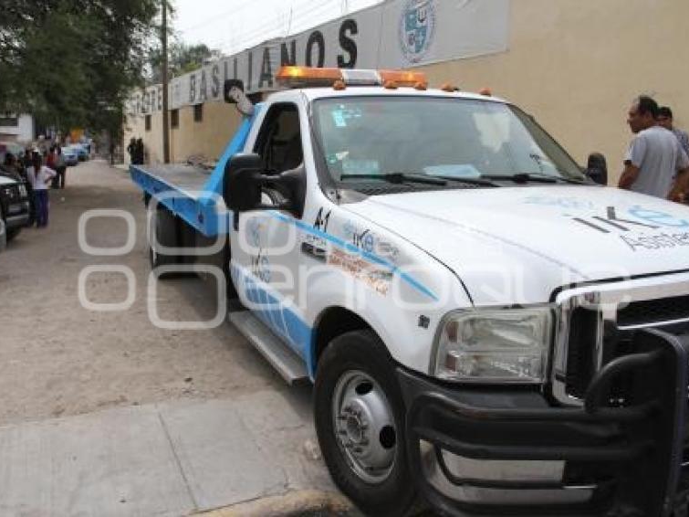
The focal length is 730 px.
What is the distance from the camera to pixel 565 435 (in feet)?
8.09

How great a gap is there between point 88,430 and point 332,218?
2018 millimetres

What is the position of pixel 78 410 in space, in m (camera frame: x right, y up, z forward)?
(-1.69, -0.97, 4.60)

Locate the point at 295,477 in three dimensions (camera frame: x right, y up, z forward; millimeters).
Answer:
(-257, -1138, 3778)

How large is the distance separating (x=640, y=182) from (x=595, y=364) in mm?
4226

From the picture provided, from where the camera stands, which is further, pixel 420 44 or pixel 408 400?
pixel 420 44

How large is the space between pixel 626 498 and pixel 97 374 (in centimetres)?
395

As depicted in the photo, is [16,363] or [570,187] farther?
[16,363]

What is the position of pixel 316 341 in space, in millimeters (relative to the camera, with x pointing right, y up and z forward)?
(-149, -433, 3811)

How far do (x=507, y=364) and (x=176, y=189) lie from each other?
5.07 m

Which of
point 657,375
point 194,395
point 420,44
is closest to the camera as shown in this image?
point 657,375

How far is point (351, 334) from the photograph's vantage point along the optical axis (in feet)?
10.7

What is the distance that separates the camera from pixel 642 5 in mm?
8597

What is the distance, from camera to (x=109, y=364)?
5522 millimetres

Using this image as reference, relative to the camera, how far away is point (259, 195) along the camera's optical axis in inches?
157

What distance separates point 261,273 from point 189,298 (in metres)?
3.21

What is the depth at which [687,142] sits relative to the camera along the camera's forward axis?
312 inches

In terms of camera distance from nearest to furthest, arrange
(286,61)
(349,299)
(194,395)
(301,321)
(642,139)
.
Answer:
1. (349,299)
2. (301,321)
3. (194,395)
4. (642,139)
5. (286,61)

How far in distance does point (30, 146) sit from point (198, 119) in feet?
40.0

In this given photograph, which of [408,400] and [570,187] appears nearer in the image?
[408,400]

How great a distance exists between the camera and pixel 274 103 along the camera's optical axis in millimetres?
5006

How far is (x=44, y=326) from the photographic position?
6.60 meters

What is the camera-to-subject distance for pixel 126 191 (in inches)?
975
